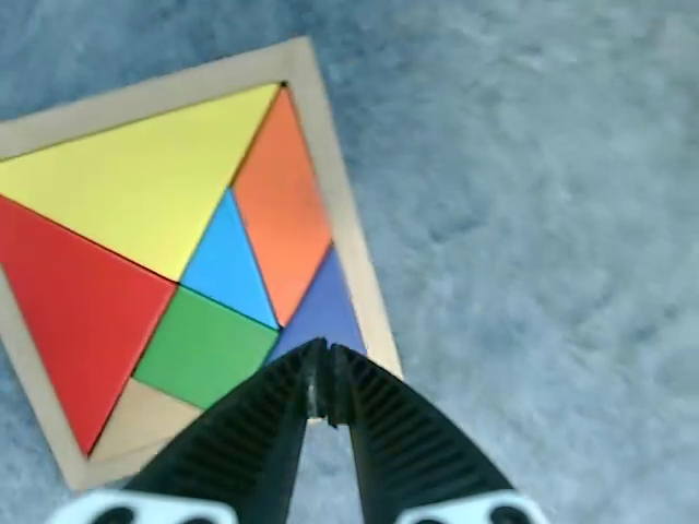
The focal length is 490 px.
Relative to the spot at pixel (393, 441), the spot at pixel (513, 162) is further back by 7.4 cm.
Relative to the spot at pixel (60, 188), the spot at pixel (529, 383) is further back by 3.2 cm.
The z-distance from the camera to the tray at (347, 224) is 15.7 cm.
